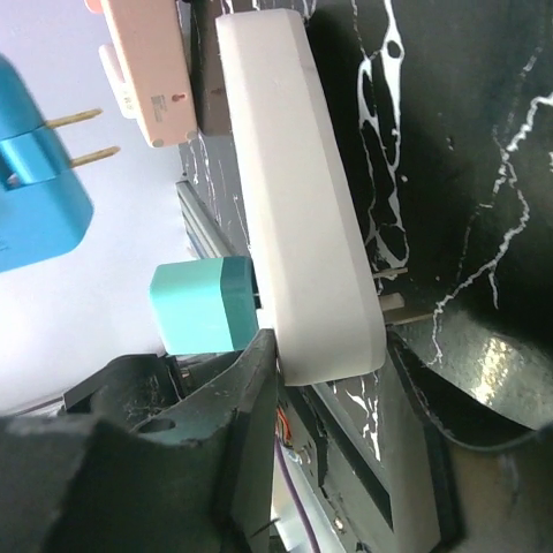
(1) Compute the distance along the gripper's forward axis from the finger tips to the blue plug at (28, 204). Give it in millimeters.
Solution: 27 mm
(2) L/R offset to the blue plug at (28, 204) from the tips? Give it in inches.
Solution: 3.7 in left
